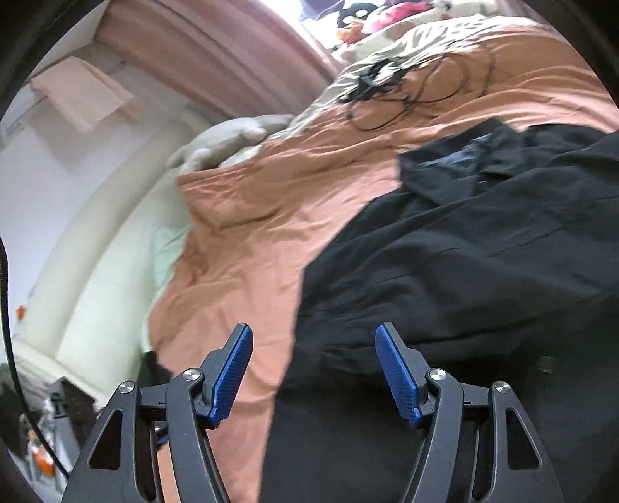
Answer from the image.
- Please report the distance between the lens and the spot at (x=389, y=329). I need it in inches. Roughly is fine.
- About 4 in from the camera.
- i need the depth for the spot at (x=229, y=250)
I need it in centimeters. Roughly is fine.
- Around 68 cm.
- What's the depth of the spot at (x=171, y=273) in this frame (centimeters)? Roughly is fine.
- Roughly 86 cm.
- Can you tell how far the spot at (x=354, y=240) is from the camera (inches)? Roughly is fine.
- About 11 in.
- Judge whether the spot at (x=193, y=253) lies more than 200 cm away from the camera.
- No
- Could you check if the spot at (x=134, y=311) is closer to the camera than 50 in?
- Yes
